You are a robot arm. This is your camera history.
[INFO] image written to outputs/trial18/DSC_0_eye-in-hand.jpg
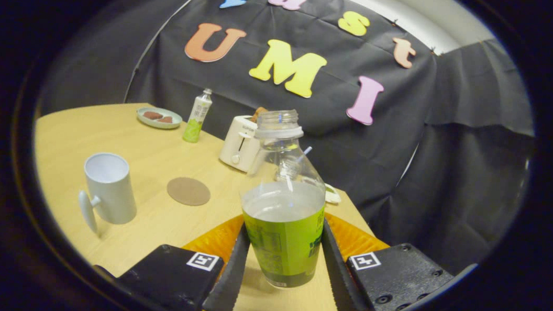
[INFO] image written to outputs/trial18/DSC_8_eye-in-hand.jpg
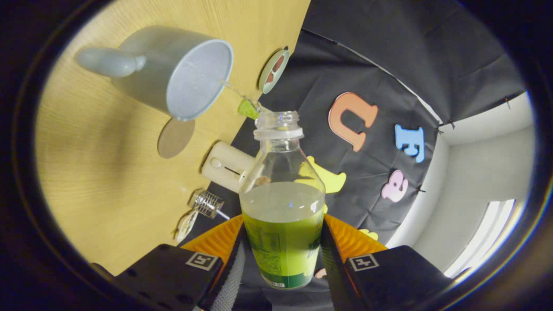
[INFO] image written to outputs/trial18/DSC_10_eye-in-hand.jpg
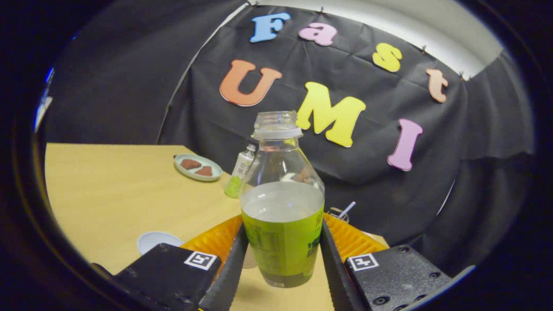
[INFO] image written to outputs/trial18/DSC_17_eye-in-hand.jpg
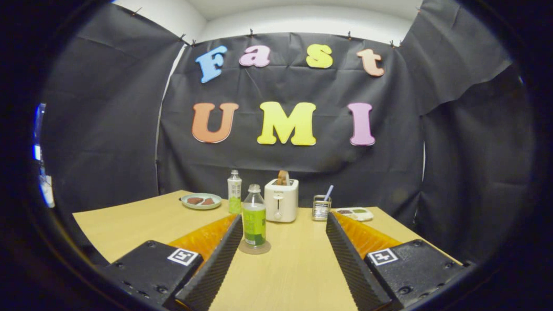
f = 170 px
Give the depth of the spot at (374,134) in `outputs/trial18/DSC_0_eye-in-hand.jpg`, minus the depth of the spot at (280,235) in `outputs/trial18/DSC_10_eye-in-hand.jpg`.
64.2cm
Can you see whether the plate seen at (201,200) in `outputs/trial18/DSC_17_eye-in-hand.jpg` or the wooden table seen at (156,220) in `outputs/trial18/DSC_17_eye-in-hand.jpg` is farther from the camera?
the plate
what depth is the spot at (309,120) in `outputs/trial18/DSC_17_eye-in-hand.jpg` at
around 90.1cm
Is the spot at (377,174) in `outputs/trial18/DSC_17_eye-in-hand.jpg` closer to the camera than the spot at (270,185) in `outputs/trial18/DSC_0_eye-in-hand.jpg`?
no
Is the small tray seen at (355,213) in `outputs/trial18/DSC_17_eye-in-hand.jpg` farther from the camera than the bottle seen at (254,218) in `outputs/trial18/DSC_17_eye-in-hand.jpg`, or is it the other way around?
the small tray
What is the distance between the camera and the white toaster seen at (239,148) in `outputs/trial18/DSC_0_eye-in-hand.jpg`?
around 49.2cm
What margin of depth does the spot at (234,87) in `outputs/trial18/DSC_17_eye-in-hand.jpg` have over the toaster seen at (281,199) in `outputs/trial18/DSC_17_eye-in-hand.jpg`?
around 34.1cm
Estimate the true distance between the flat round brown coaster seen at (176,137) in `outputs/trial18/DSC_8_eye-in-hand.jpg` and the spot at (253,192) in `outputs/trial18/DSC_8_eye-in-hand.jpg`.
around 26.7cm
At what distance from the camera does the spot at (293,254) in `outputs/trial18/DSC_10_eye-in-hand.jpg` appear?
around 10.6cm
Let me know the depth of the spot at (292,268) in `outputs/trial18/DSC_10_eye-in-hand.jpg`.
around 11.2cm
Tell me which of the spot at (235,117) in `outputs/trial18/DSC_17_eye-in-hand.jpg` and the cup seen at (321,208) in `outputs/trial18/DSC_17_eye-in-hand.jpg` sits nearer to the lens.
the cup seen at (321,208) in `outputs/trial18/DSC_17_eye-in-hand.jpg`
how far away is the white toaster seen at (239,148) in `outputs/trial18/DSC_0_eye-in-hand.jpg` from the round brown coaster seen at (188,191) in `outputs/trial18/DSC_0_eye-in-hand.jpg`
around 22.3cm
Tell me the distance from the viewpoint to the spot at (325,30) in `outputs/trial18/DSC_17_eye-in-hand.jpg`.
around 92.2cm
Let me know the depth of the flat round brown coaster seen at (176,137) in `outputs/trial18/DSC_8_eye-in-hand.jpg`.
around 29.1cm
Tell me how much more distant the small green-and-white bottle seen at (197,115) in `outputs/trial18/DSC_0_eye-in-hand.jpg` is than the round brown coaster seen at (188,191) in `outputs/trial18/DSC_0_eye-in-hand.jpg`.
around 22.2cm
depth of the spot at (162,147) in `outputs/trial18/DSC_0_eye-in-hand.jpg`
around 43.4cm
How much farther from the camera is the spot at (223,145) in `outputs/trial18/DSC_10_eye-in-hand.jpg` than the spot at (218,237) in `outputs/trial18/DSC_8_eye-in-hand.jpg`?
71.6cm
